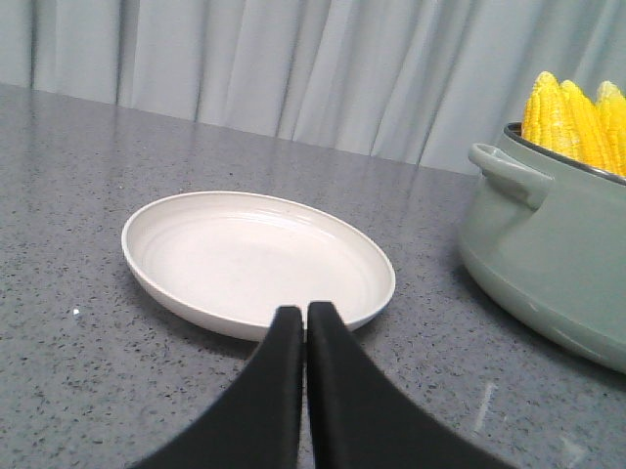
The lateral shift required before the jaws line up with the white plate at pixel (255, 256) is 0.032m to the left.
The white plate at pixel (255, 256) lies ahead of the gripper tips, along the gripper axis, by 0.239m.
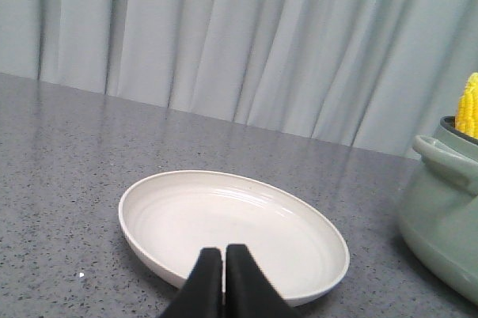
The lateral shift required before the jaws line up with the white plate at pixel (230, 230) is 0.013m to the right.
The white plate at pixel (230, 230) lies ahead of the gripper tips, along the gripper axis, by 0.215m.
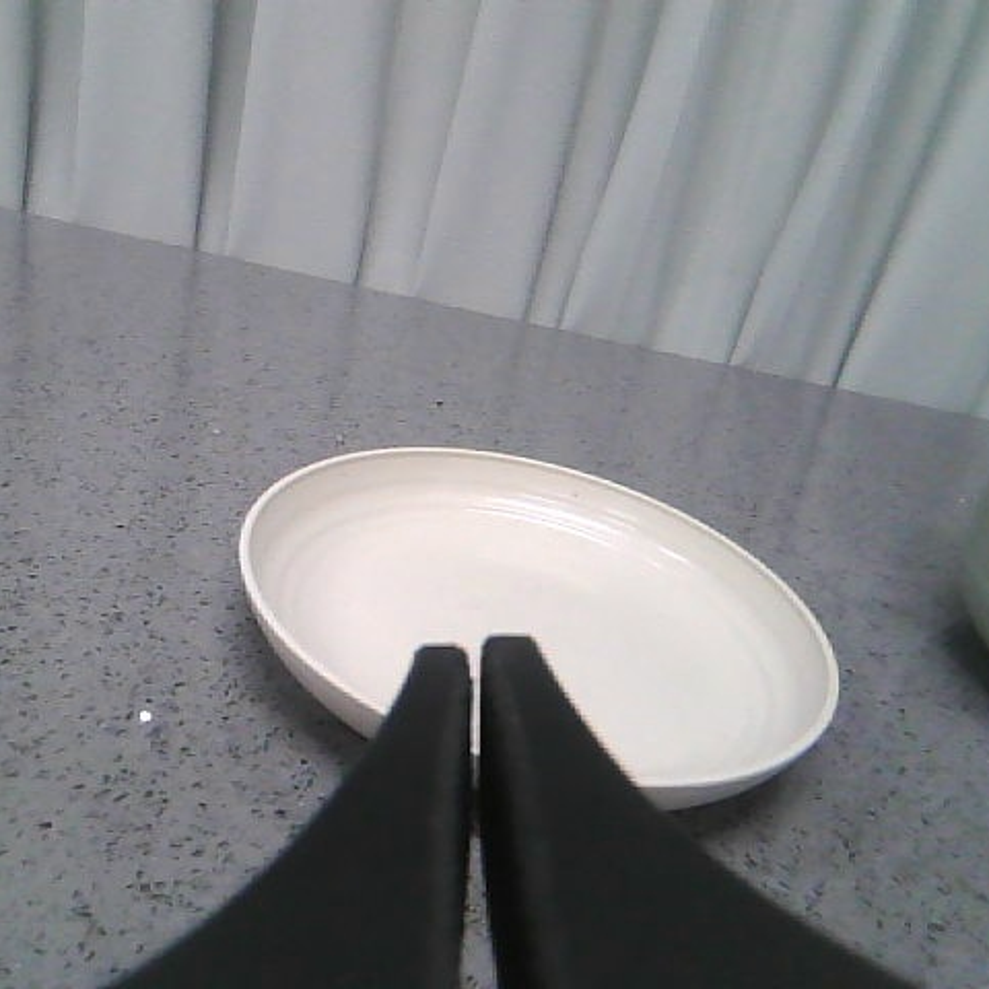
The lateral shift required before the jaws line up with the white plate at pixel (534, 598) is 0.028m to the right.
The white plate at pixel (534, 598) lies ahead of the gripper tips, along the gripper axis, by 0.220m.
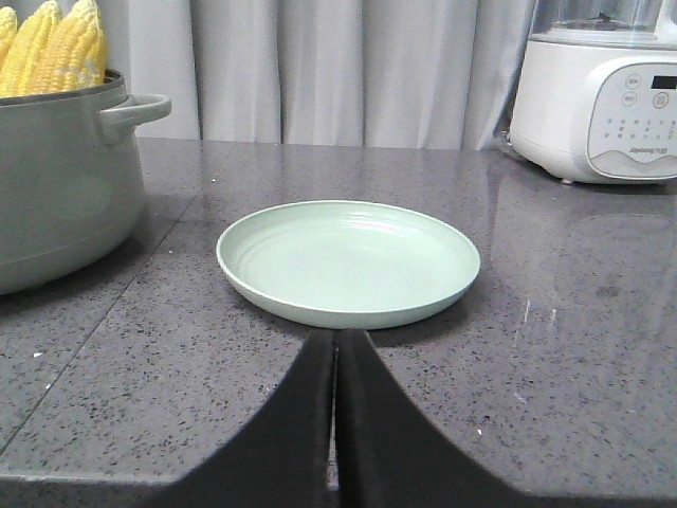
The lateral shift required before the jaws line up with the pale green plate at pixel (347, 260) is 0.012m to the right.
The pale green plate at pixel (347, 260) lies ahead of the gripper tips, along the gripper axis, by 0.289m.
